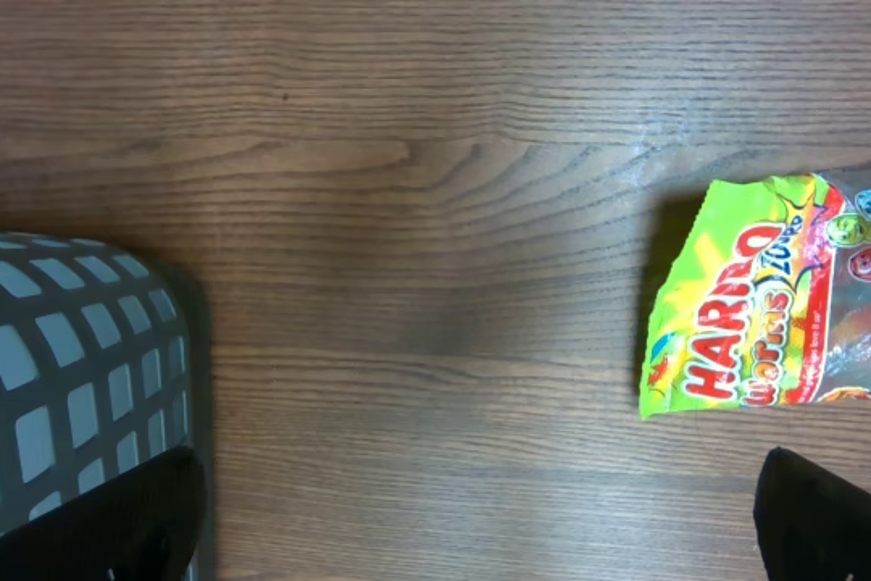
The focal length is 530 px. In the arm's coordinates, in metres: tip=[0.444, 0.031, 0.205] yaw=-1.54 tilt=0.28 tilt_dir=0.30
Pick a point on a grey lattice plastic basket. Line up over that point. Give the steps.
Grey lattice plastic basket: pixel (71, 328)
Going straight down, the gripper lands at: (498, 284)
Error right in the picture ≈ -0.160 m
Error up in the picture ≈ -0.002 m
Picture right, in the arm's axes = (cos(yaw), sin(yaw)) = (cos(-1.54), sin(-1.54)) = (0.031, -1.000)
Picture up, in the arm's axes = (-sin(yaw), cos(yaw)) = (1.000, 0.031)
Move = error right × picture right + error up × picture up = -0.160 × (0.031, -1.000) + (-0.002) × (1.000, 0.031) = (-0.007, 0.160) m
New position = tip + move = (0.444, 0.031) + (-0.007, 0.160) = (0.437, 0.191) m
Length of the move = √((-0.007)² + 0.160²) = 0.160 m
Lined up already (within 0.02 m)? 0.160 ≥ 0.02, so no
